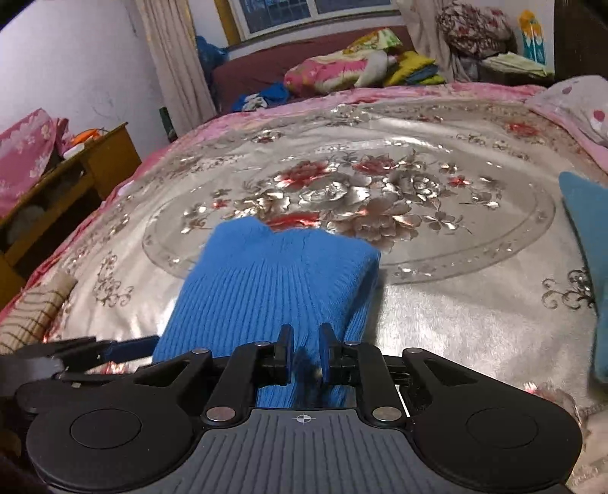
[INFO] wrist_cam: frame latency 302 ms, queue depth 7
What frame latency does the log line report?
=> The log line reports a frame latency of 302 ms.
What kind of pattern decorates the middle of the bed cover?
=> It has a floral pattern with red and silvery flowers inside a rounded border.
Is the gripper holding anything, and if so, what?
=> Nothing visible between its fingers
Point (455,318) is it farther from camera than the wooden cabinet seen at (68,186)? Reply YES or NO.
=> NO.
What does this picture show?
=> A black gripper is in front of a bed with a shiny floral cover and a piece of folded blue fabric on it, in a room with a window and wooden furniture.
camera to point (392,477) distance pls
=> I'd estimate 3.8 cm.
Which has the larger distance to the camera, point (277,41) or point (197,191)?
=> I think point (277,41).
